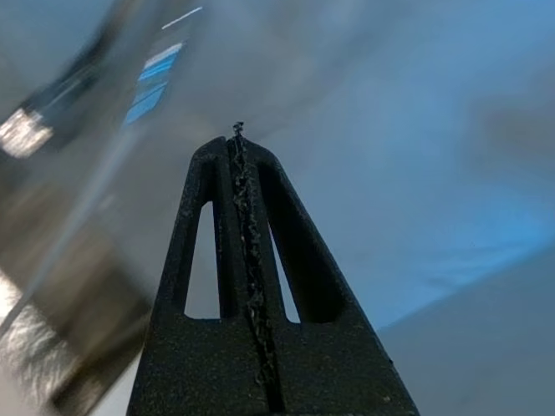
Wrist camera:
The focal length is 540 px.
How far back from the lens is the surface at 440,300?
It's 58.5 centimetres away.
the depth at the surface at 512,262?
I'd say 56.0 centimetres.
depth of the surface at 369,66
It's roughly 53.6 centimetres from the lens.
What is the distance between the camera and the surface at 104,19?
About 57.8 centimetres.
